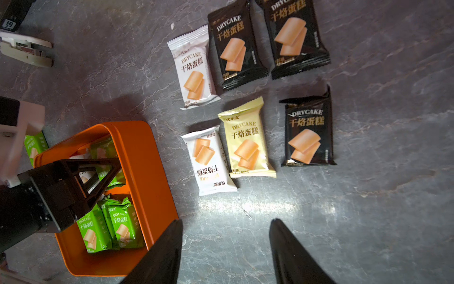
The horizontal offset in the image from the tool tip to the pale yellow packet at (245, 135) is 0.02 meters to the right.
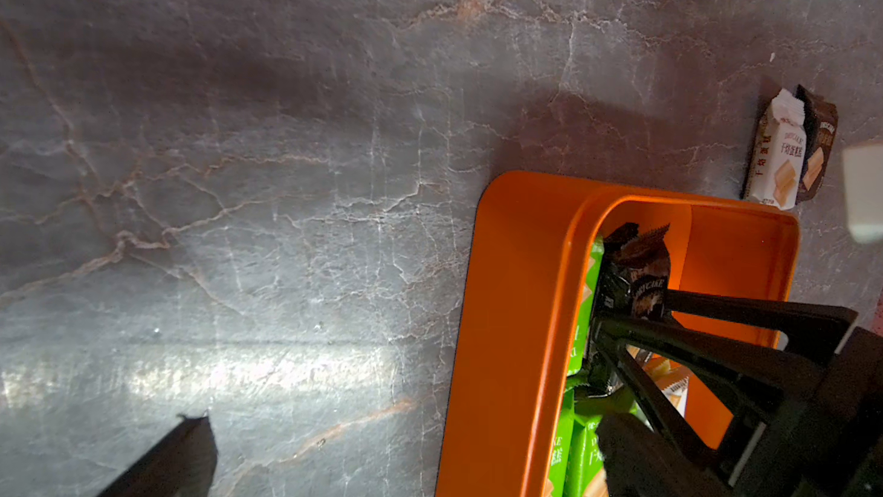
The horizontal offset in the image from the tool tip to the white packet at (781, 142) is 0.28 meters to the right.
